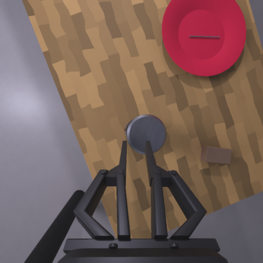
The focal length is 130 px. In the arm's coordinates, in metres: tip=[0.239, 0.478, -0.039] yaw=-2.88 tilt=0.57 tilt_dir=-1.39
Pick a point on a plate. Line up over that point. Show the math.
Plate: pixel (203, 24)
Going straight down, the gripper lands at: (132, 141)
Error right in the image: about 0.187 m
Error up in the image: about 0.283 m
Image right, in the arm's axes = (cos(yaw), sin(yaw)) = (cos(-2.88), sin(-2.88)) = (-0.966, -0.259)
Image up, in the arm's axes = (-sin(yaw), cos(yaw)) = (0.259, -0.966)
Move = error right * image right + error up * image up = 0.187 * (-0.966, -0.259) + 0.283 * (0.259, -0.966) = (-0.107, -0.322) m
Target = tip + move = (0.239, 0.478) + (-0.107, -0.322) = (0.132, 0.156) m
Distance to move = sqrt((-0.107)^2 + (-0.322)^2) = 0.339 m
Already lined up (within 0.02 m)? 0.339 >= 0.02, so no
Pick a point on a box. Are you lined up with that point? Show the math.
Box: pixel (216, 155)
Going straight down, the gripper lands at: (132, 141)
Error right in the image: about 0.220 m
Error up in the image: about -0.045 m
Image right, in the arm's axes = (cos(yaw), sin(yaw)) = (cos(-2.88), sin(-2.88)) = (-0.966, -0.259)
Image up, in the arm's axes = (-sin(yaw), cos(yaw)) = (0.259, -0.966)
Move = error right * image right + error up * image up = 0.220 * (-0.966, -0.259) + (-0.045) * (0.259, -0.966) = (-0.224, -0.014) m
Target = tip + move = (0.239, 0.478) + (-0.224, -0.014) = (0.015, 0.464) m
Distance to move = sqrt((-0.224)^2 + (-0.014)^2) = 0.224 m
Lined up (within 0.02 m)? 0.224 >= 0.02, so no
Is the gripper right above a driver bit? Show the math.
Driver bit: pixel (204, 36)
Going straight down, the gripper lands at: (132, 141)
Error right in the image: about 0.186 m
Error up in the image: about 0.251 m
Image right, in the arm's axes = (cos(yaw), sin(yaw)) = (cos(-2.88), sin(-2.88)) = (-0.966, -0.259)
Image up, in the arm's axes = (-sin(yaw), cos(yaw)) = (0.259, -0.966)
Move = error right * image right + error up * image up = 0.186 * (-0.966, -0.259) + 0.251 * (0.259, -0.966) = (-0.115, -0.291) m
Target = tip + move = (0.239, 0.478) + (-0.115, -0.291) = (0.124, 0.187) m
Distance to move = sqrt((-0.115)^2 + (-0.291)^2) = 0.313 m
Lined up (within 0.02 m)? 0.313 >= 0.02, so no
